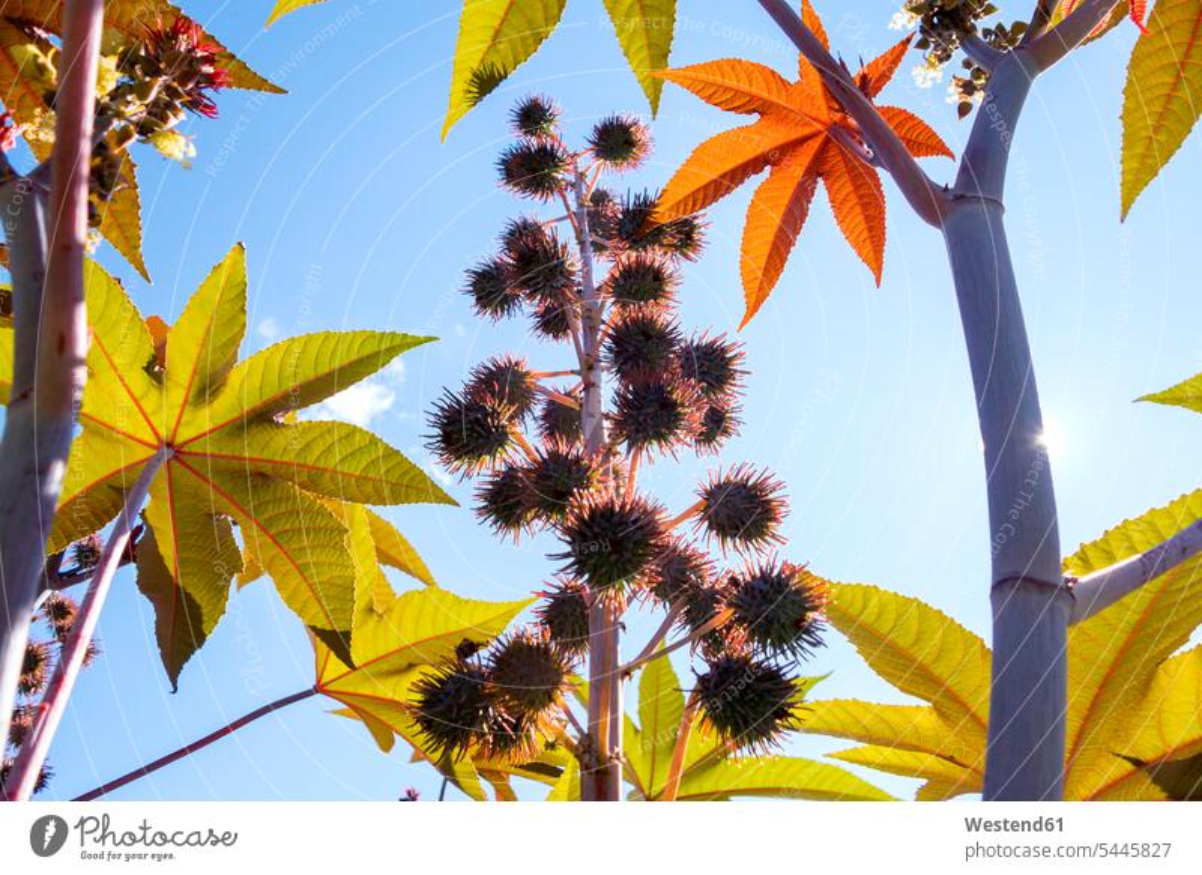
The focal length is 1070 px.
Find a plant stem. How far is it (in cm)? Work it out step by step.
Pixel: (202, 744)
Edge pixels: (75, 799), (316, 693)
Size in pixels = √((316 - 75)² + (799 - 693)²) = 263 px
True size ≈ 11.8 cm
Distance from the camera = focal length × true size / size in pixels = 1070 × 11.8 / 263 = 48.0 cm
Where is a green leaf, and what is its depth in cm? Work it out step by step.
Pixel: (777, 781)
Edge pixels: (682, 779), (891, 797)
Size in pixels = √((891 - 682)² + (797 - 779)²) = 210 px
True size ≈ 11.0 cm
Distance from the camera = focal length × true size / size in pixels = 1070 × 11.0 / 210 = 56.0 cm
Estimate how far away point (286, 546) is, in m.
0.430
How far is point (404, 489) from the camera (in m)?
0.428
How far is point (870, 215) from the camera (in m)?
0.460
